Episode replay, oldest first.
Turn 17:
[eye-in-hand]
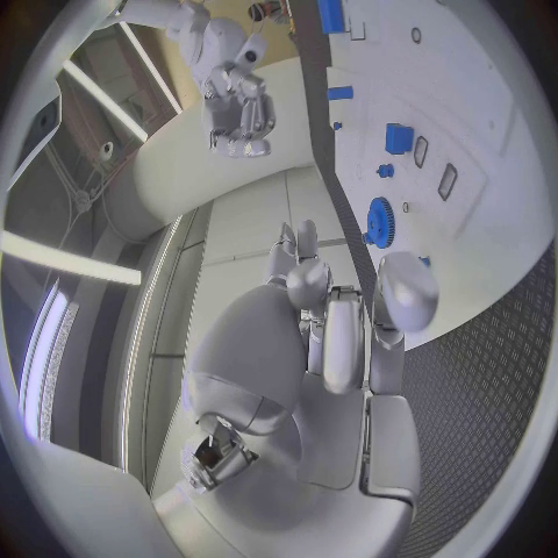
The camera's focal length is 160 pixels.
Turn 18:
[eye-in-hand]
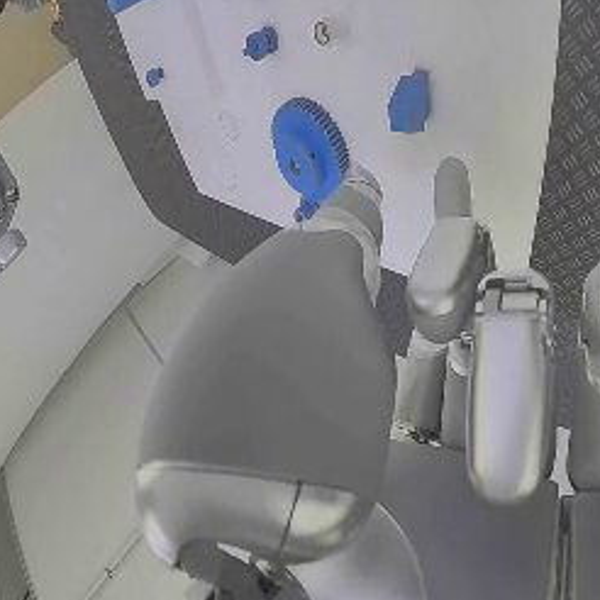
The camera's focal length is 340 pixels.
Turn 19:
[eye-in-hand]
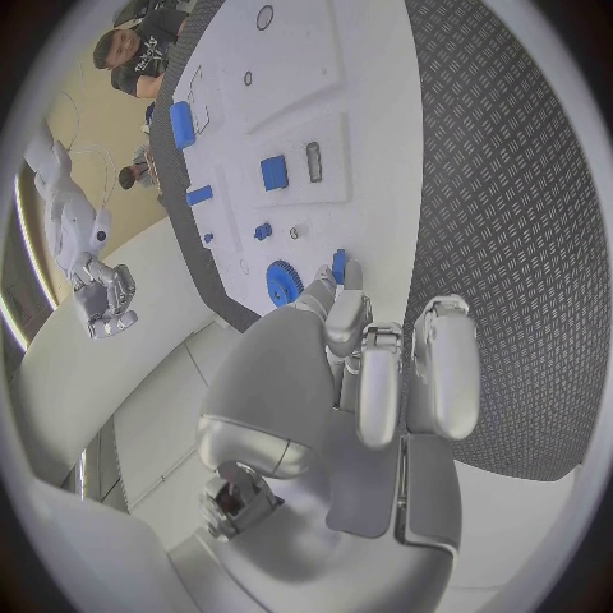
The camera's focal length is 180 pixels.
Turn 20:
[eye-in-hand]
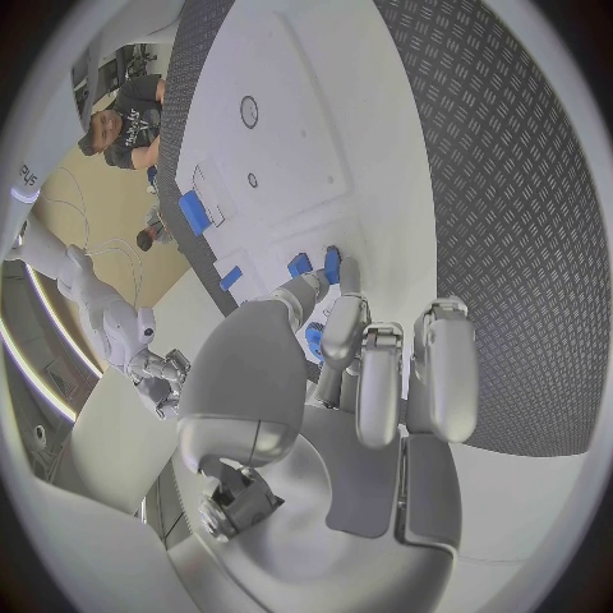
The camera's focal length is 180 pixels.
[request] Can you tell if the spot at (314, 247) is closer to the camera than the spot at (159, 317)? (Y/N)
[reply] Y
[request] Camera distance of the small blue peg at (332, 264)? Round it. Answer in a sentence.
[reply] Judging by eye, the small blue peg at (332, 264) is 13 cm from the camera.
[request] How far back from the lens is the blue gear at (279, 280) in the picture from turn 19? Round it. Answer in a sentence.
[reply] Measured from the camera, the blue gear at (279, 280) in the picture from turn 19 is 20 cm away.
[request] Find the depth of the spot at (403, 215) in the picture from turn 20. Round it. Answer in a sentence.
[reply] The spot at (403, 215) in the picture from turn 20 lies at roughly 9 cm from the camera.
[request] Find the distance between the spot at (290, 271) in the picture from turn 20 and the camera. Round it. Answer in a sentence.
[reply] The range from the camera to the spot at (290, 271) in the picture from turn 20 is 15 cm.
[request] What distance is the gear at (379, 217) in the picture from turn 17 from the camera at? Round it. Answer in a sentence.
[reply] Seen from the camera, the gear at (379, 217) in the picture from turn 17 lies at a depth of 19 cm.
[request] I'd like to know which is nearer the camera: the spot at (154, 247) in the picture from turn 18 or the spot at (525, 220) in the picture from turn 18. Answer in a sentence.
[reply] The spot at (154, 247) in the picture from turn 18 and the spot at (525, 220) in the picture from turn 18 differ in depth, and the closer of them is the spot at (525, 220) in the picture from turn 18.
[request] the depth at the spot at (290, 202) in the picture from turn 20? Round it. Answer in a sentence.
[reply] The distance between the lens and the spot at (290, 202) in the picture from turn 20 is 13 cm.
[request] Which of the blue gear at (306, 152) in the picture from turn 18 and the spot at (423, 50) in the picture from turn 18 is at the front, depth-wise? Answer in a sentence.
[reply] Between the blue gear at (306, 152) in the picture from turn 18 and the spot at (423, 50) in the picture from turn 18, the lens is nearest to the spot at (423, 50) in the picture from turn 18.
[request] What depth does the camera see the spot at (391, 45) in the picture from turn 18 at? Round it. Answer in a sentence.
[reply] The estimated depth of the spot at (391, 45) in the picture from turn 18 from the camera is 12 cm.
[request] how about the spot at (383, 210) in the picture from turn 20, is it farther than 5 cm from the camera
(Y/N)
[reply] Y
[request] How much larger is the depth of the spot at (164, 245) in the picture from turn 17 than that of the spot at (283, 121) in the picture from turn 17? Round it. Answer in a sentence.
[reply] From the viewpoint, the spot at (164, 245) in the picture from turn 17 is farther than the spot at (283, 121) in the picture from turn 17 by approximately 37 cm.
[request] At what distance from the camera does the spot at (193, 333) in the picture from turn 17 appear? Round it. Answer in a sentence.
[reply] The spot at (193, 333) in the picture from turn 17 has a depth from the camera of 98 cm.
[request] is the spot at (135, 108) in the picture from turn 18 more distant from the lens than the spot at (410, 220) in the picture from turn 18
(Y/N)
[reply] Y
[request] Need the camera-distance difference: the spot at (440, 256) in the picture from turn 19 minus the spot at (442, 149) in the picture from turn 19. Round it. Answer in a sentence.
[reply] The front-to-back separation from the spot at (442, 149) in the picture from turn 19 back to the spot at (440, 256) in the picture from turn 19 is 3 cm.
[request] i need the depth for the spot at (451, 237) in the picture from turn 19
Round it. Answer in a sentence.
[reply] The image puts the spot at (451, 237) in the picture from turn 19 at a depth of 9 cm.
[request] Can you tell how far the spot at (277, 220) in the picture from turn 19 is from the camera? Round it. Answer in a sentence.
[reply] Looking through the camera, the spot at (277, 220) in the picture from turn 19 is about 17 cm away.
